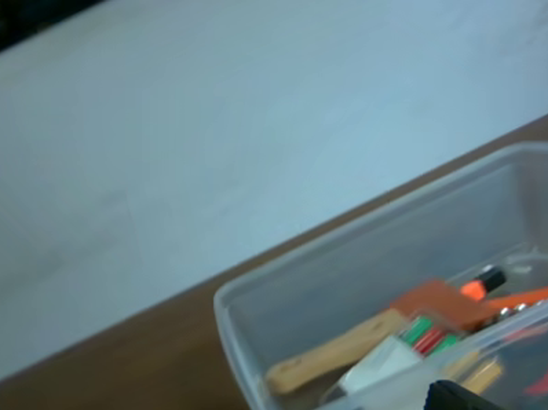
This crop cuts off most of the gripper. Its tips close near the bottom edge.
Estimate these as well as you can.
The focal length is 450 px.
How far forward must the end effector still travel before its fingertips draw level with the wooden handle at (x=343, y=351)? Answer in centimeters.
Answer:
22.9 cm
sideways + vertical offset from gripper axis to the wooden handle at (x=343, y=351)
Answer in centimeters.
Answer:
right 10.8 cm, down 17.1 cm
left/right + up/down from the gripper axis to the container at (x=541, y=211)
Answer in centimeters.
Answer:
right 29.5 cm, down 7.4 cm
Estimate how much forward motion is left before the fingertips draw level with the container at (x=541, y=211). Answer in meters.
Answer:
0.304 m
